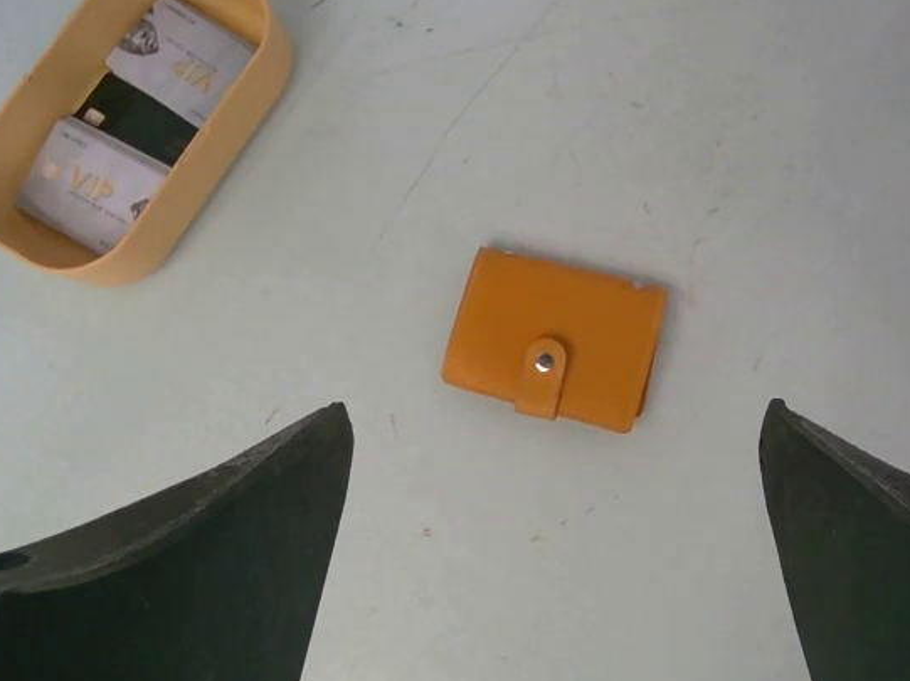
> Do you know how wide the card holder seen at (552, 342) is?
10.5 cm
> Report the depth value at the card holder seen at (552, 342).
37.4 cm
